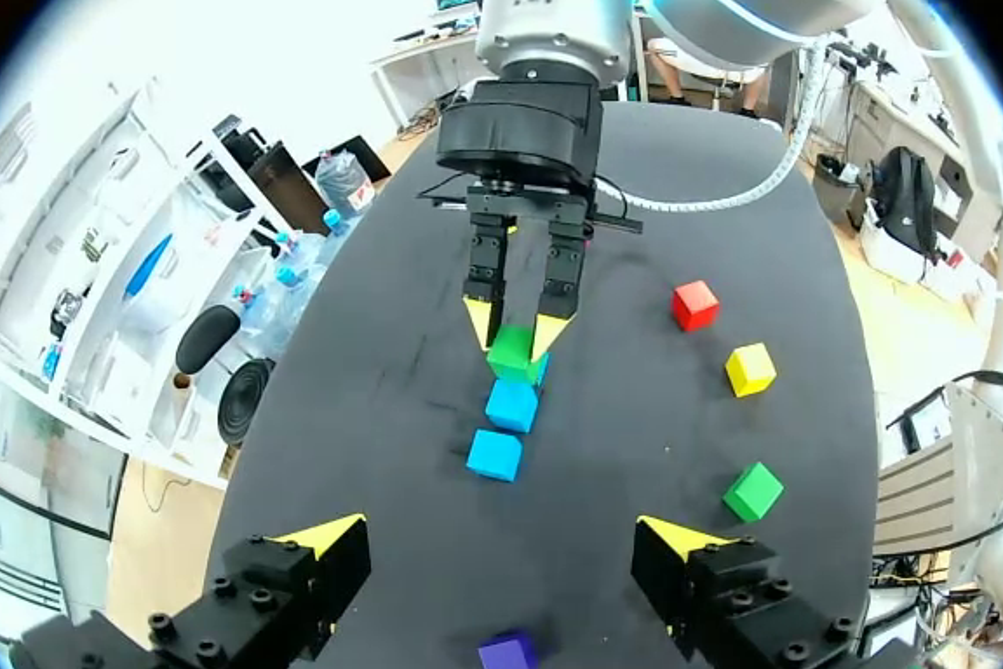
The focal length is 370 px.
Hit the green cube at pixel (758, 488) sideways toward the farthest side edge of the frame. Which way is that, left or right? left
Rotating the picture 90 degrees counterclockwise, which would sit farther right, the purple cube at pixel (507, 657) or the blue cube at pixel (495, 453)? the purple cube
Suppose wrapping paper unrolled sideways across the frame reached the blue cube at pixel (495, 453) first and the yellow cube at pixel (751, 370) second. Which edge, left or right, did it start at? left
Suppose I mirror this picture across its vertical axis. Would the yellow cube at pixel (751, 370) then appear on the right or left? left
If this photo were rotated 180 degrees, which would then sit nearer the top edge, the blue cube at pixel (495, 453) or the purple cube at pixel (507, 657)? the purple cube
